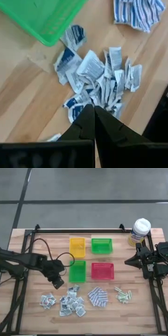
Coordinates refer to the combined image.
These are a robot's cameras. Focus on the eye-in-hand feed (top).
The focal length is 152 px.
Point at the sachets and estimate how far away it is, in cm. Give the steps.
Location: (94, 80)
Endpoints: (69, 121), (106, 50)
Size in the image = √((106 - 69)² + (121 - 50)²) = 80 px
Actual size ≈ 13.5 cm
Distance = focal length × actual size / size in the image = 152 × 13.5 / 80 = 25.6 cm
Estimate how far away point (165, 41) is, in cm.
35.0
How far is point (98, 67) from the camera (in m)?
0.248
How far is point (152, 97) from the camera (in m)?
0.360
